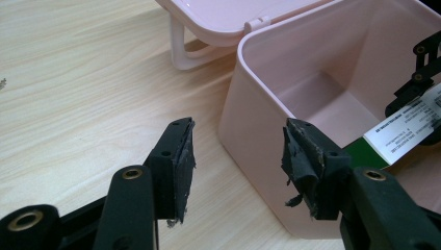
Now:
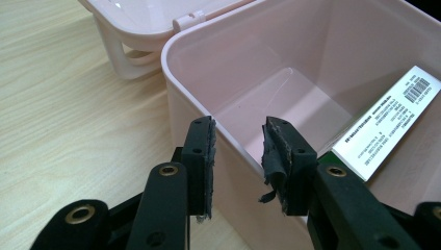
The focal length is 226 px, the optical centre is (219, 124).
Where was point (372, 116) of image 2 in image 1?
[403, 114]
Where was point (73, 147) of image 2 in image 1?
[133, 124]
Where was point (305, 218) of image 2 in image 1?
on the gripper
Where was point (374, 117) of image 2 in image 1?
[404, 115]
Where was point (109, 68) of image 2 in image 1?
[163, 58]
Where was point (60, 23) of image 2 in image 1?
[121, 16]
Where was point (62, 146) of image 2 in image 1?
[124, 122]
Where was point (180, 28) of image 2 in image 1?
[251, 29]
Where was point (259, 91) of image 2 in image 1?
[293, 90]
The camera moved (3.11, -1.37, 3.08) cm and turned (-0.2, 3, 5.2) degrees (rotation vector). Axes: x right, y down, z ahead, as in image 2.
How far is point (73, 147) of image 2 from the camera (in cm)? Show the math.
In image 1: (133, 124)
Lens distortion: small
Corrected for the turn = (133, 124) rotated by (0.2, -3, -5.2) degrees = (120, 132)
Disparity in x = 120 - 73 = 47 px
Pixels from centre = 120 - 219 = -99 px
Depth = (focal length * move right - pixels from centre * move ahead) / disparity = (226 * 3.11 - (-99) * 3.08) / 47 = (702.86 - (-304.92)) / 47 = 1007.78 / 47 = 21.4 cm
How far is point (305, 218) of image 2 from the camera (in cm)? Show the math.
In image 1: it moves with the camera, so can't triangulate
Depth ≈ 8.0 cm
